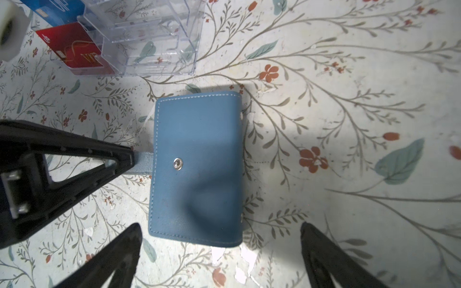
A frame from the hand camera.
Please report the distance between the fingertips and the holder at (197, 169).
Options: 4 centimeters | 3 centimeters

4 centimeters

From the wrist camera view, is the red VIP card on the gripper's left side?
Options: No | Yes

Yes

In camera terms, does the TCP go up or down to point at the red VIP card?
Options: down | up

up

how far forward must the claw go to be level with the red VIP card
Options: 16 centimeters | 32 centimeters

16 centimeters

